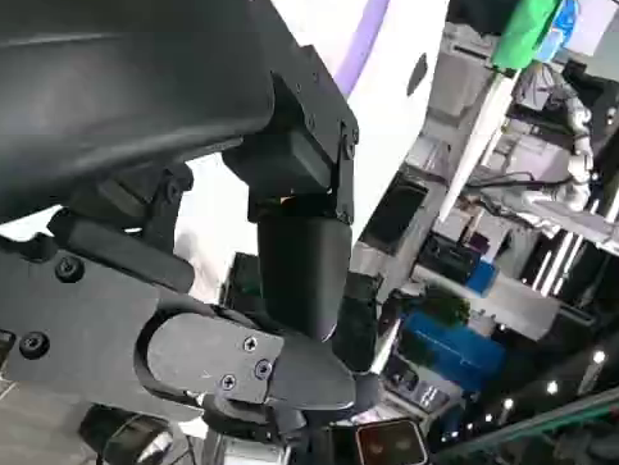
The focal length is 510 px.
Prompt: Between the spot at column 564, row 251 and the spot at column 408, row 78, which is at greater depth?
Response: the spot at column 564, row 251

Prompt: How far away from the viewer does the spot at column 463, row 306 sit?
Response: 5.29 meters

Prompt: Please tell me the depth of the spot at column 563, row 343 as seen from the camera.
Response: 4.68 meters

Prompt: What's the camera depth reading for the spot at column 537, row 14?
Response: 0.86 meters

